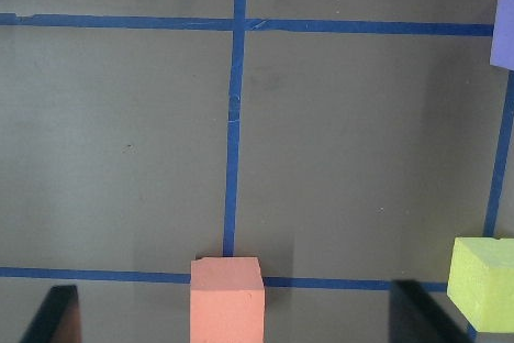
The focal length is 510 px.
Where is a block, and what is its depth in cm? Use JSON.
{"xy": [226, 285], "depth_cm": 41.8}
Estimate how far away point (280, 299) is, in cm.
47.5
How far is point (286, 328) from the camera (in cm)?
48.0
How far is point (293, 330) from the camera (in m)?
0.480
